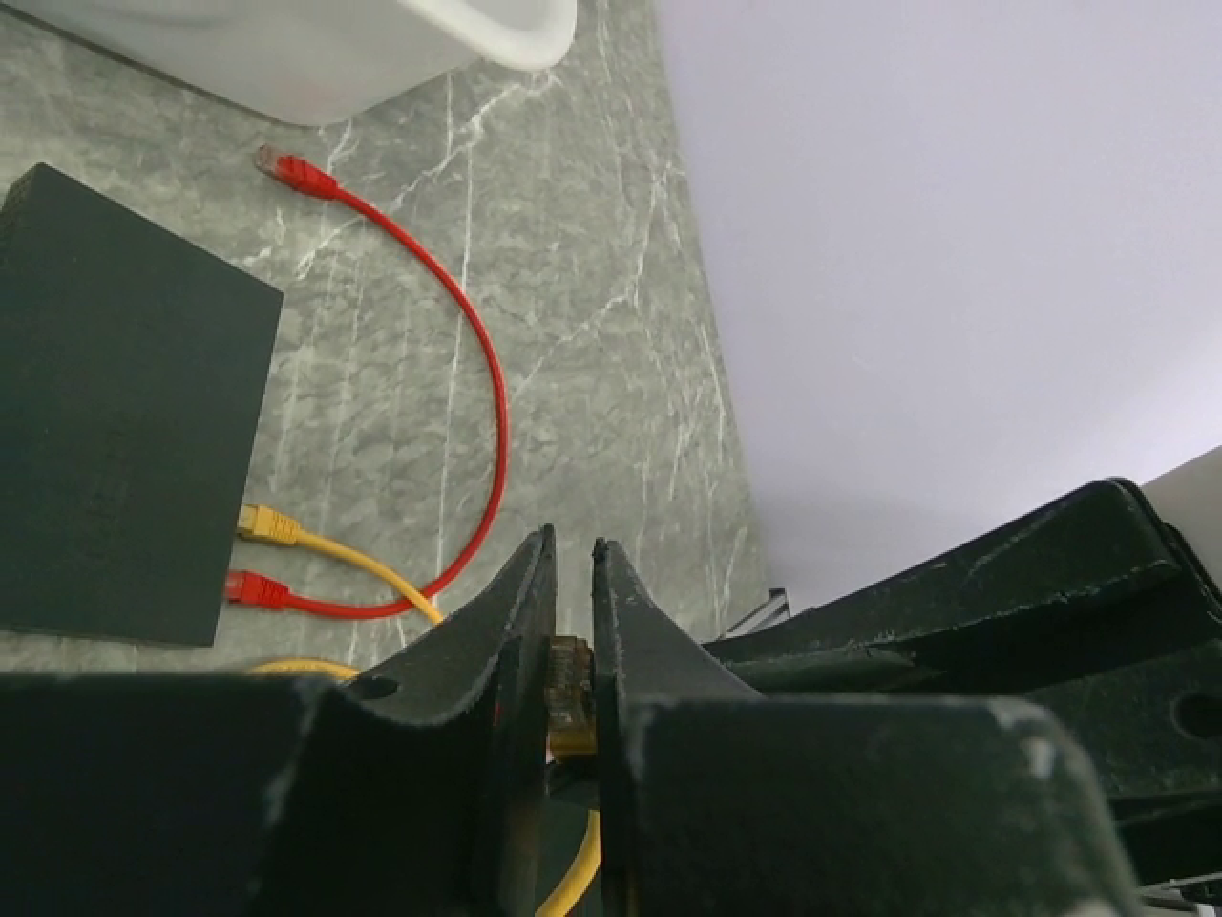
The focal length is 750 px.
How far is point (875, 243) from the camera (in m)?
0.763
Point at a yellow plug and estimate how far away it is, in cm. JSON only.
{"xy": [260, 524], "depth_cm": 32.0}
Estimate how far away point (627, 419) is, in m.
0.631
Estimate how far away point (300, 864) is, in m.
0.029
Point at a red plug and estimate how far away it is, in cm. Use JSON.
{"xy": [302, 176], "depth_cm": 37.5}
